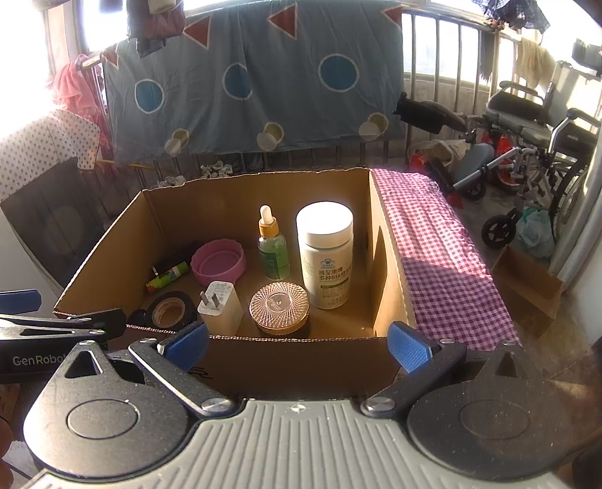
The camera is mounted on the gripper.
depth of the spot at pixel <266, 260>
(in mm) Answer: 311 mm
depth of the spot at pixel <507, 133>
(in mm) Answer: 939 mm
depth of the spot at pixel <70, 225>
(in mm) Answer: 913 mm
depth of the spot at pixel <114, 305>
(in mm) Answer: 270 mm
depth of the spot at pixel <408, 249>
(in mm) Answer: 351 mm
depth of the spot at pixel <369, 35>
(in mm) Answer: 1036 mm
